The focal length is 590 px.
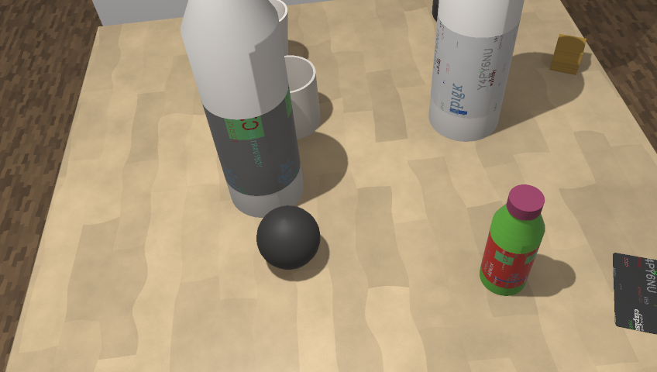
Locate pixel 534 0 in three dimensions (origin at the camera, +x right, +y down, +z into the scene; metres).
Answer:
(0.320, -0.288, 0.913)

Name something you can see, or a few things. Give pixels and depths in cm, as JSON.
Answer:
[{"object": "ball", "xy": [288, 237], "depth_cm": 58.0}, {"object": "block", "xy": [568, 54], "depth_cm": 77.7}, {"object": "bottle", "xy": [513, 241], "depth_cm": 52.2}]

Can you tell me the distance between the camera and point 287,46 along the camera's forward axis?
79.7 cm

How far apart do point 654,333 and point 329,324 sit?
0.308m

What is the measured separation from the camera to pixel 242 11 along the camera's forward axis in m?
0.488

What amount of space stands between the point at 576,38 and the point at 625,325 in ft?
1.334

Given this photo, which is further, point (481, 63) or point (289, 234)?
point (481, 63)

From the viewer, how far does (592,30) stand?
6.138ft

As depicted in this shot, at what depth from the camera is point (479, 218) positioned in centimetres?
65.3

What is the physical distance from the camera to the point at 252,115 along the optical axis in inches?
21.81

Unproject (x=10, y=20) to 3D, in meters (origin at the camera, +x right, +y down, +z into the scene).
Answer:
(-1.153, -0.600, 2.129)

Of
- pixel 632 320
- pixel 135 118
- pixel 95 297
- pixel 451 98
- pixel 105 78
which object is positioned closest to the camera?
pixel 632 320

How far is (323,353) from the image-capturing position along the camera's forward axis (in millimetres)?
564

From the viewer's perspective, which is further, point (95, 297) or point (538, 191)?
point (95, 297)

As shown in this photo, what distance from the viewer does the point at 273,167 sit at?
615 mm

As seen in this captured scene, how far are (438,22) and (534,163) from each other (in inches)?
8.06

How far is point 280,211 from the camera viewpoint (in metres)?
0.597

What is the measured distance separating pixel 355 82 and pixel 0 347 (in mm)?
1026
